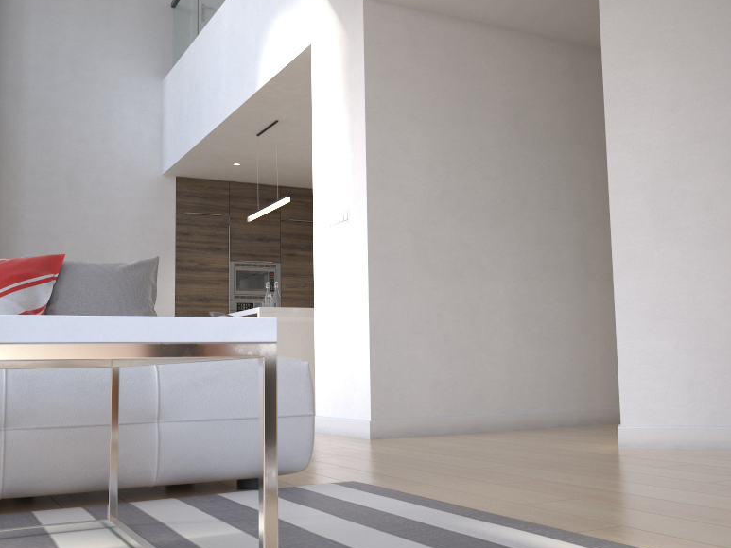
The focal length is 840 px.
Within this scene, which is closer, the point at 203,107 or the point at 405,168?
the point at 405,168

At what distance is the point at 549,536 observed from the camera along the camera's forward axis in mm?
1769

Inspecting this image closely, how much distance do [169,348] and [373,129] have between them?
3.81 m

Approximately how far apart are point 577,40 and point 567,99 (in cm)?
40

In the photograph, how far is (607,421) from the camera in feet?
17.3

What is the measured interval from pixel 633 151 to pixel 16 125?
6676 millimetres

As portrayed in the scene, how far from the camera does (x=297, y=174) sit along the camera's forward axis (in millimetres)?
9126

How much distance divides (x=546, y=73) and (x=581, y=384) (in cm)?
201

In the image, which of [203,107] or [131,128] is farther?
[131,128]

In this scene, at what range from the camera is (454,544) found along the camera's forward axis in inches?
67.4

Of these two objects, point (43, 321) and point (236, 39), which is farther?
point (236, 39)

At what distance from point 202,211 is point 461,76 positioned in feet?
15.8

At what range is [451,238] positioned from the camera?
4915 mm

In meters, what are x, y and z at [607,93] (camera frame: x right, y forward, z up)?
(1.13, 3.87, 0.84)

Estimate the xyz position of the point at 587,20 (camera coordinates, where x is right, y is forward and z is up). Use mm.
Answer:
(1378, 5158, 1574)

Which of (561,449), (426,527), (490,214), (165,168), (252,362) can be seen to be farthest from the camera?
(165,168)

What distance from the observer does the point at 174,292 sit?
8.99 meters

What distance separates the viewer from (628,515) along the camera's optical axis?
2.06 metres

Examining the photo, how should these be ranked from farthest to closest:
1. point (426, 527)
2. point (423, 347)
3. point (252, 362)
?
point (423, 347) > point (252, 362) > point (426, 527)

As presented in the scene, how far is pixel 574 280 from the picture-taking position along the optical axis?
17.4 ft

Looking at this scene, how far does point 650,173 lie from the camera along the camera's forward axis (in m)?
3.78

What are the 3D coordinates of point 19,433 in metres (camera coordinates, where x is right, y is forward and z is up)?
(-0.94, 2.32, -0.43)

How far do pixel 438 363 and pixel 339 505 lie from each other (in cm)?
256
